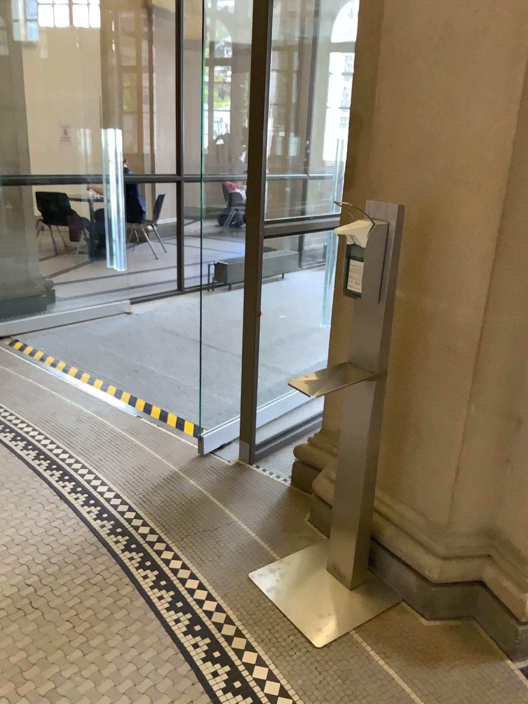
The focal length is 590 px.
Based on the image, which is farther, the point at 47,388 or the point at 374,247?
the point at 47,388

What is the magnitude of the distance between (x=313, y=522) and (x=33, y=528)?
3.72ft

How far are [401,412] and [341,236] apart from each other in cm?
68

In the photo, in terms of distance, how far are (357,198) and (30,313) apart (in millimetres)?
3526

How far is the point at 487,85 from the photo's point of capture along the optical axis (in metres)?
1.61

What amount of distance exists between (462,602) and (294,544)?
2.12 ft

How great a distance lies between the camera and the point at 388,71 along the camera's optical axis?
1.88 m

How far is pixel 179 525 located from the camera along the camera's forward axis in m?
2.41

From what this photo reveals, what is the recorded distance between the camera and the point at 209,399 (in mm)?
3637

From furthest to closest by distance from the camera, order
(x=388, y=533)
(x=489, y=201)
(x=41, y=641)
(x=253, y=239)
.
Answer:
(x=253, y=239) → (x=388, y=533) → (x=41, y=641) → (x=489, y=201)

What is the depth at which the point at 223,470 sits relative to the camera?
9.38 feet

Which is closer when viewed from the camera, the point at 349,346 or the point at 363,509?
the point at 349,346

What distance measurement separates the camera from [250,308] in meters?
2.64

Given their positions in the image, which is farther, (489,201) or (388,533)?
(388,533)

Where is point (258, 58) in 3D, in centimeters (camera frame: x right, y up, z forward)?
(-3, 116, 234)

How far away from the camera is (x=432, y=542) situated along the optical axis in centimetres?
201

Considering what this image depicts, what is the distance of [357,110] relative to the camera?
219cm

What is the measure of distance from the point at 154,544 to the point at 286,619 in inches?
24.4

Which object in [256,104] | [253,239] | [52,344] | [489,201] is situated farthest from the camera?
[52,344]

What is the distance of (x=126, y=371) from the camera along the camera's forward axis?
395 cm

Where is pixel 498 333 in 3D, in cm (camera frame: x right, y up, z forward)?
(70, 5, 176)

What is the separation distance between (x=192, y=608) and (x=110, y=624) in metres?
0.27

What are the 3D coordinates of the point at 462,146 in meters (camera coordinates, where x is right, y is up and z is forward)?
(0.57, 0.59, 1.70)
